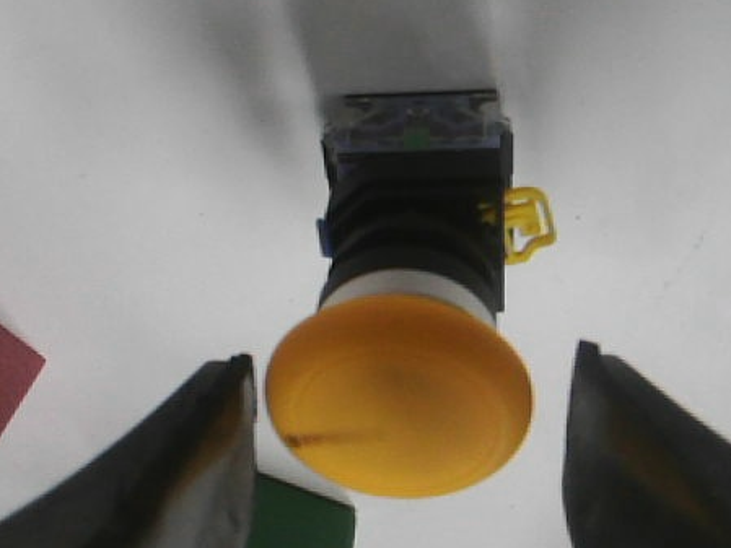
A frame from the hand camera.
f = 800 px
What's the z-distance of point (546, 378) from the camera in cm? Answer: ~20.3 centimetres
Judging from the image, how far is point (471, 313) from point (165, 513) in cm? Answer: ~4.6 centimetres
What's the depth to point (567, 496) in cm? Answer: ~11.7 centimetres
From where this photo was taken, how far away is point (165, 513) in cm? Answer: ~8.4 centimetres
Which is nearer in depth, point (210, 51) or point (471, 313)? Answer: point (471, 313)
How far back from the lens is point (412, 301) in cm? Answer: ~10.1 centimetres
